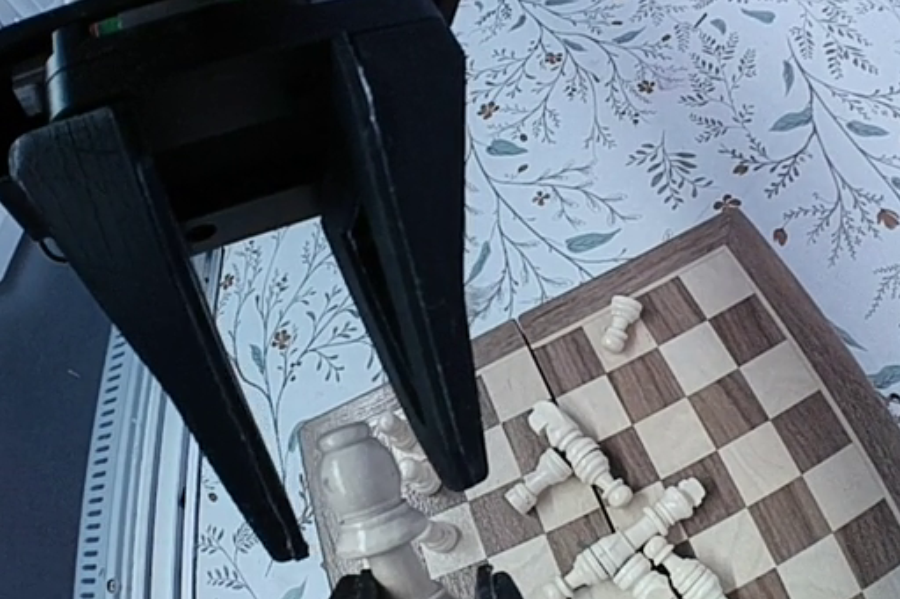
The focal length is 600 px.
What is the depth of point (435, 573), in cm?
26.7
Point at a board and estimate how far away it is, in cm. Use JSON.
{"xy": [733, 390], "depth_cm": 25.4}
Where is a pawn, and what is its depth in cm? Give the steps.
Location: (623, 308)
Edge pixels: (606, 348), (630, 297)
Span in the image = sqrt((630 - 606)^2 + (348 - 297)^2) = 56 px
Physical span ≈ 2.8 cm
Depth = focal length * physical span / span in the image = 600 * 2.8 / 56 = 30.0 cm
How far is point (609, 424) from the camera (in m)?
0.272
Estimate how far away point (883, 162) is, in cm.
29.8
